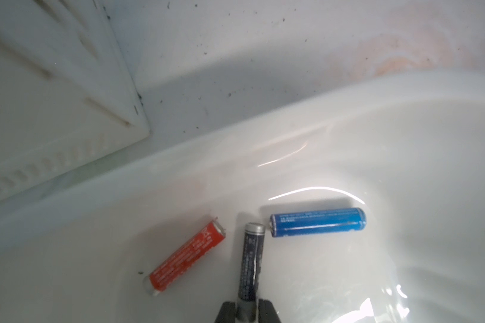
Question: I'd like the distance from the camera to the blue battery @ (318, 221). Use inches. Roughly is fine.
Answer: 3 in

